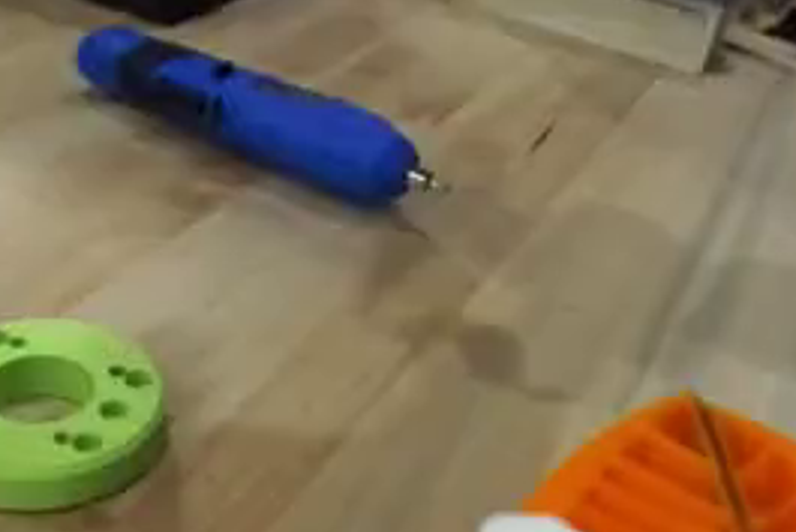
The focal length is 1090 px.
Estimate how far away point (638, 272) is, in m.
0.57
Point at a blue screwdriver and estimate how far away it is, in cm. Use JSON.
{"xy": [289, 127], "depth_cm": 55.9}
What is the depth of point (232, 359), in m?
0.46
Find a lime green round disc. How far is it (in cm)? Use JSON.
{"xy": [34, 404], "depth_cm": 41.0}
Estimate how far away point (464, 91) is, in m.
0.72
